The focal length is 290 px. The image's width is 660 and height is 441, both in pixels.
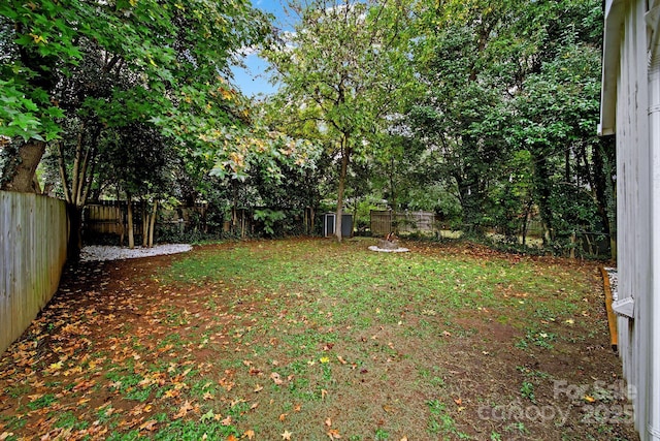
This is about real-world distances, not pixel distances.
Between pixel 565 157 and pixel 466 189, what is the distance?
2.76m

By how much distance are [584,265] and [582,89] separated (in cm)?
410

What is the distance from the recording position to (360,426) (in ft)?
6.39

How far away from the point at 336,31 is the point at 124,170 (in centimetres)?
725

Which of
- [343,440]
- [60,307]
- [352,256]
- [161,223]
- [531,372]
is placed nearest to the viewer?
[343,440]

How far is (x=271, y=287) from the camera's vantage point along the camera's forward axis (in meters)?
5.05

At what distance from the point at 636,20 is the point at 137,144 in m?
9.23

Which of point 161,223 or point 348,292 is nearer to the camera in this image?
point 348,292

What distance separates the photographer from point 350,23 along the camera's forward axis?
8758 millimetres

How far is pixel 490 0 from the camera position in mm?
8859

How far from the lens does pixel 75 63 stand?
3.16 meters

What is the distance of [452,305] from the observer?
4207 mm

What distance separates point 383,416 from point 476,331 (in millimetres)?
1902

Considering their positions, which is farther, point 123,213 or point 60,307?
point 123,213

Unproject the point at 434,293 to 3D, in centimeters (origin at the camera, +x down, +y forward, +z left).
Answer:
(120, 473, -172)

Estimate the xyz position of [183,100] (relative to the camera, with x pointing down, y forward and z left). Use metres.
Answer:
(-1.60, 3.86, 1.97)

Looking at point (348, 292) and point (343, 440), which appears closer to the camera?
point (343, 440)

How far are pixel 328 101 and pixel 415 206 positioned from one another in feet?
16.5

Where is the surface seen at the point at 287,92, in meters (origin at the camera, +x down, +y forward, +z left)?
(-4.05, 9.13, 1.36)

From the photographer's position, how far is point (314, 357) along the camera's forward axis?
9.20ft

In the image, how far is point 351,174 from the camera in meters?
12.4

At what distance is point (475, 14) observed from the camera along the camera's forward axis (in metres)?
9.55

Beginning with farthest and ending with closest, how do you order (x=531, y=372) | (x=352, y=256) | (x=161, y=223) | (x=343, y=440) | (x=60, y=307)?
(x=161, y=223) > (x=352, y=256) > (x=60, y=307) > (x=531, y=372) > (x=343, y=440)
